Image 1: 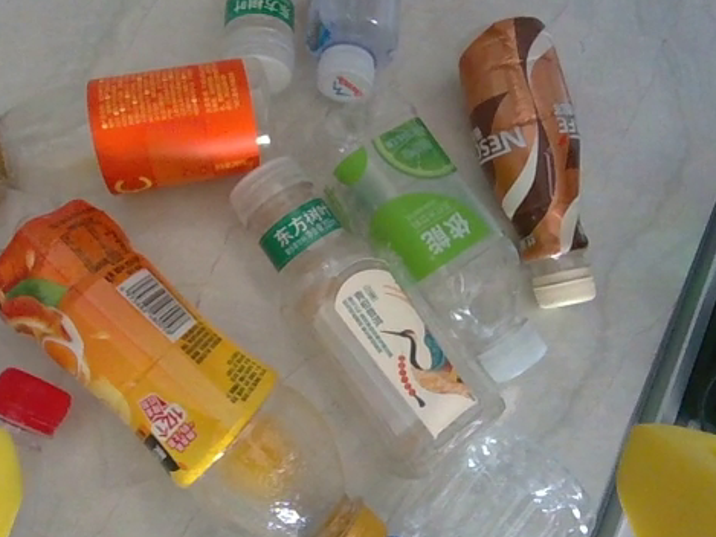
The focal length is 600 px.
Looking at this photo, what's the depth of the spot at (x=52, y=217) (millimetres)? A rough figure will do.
243
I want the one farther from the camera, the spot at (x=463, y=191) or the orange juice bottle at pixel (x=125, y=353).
spot at (x=463, y=191)
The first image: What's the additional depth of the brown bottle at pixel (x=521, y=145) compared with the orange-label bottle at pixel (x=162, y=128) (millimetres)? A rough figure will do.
62
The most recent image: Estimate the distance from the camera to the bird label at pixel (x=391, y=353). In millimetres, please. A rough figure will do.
268
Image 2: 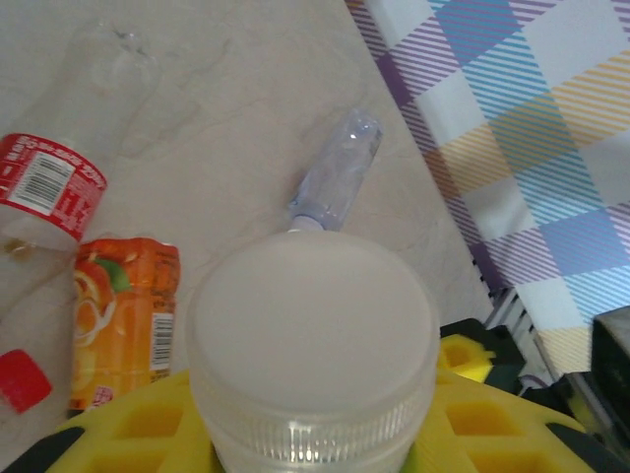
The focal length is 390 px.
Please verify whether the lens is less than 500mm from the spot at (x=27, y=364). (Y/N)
Y.
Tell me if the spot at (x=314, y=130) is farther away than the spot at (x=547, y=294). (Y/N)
N.
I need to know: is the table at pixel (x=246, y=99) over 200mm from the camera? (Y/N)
Y.
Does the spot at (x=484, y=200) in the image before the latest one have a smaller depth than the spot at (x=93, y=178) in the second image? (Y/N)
N.
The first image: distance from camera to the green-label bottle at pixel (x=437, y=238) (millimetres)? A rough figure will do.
294
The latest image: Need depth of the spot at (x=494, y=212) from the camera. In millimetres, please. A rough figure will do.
614
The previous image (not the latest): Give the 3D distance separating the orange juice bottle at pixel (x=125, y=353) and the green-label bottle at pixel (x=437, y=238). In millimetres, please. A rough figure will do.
151
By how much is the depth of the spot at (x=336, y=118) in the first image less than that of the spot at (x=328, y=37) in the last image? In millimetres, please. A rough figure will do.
150
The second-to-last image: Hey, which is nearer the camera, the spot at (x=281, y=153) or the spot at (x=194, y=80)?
spot at (x=194, y=80)
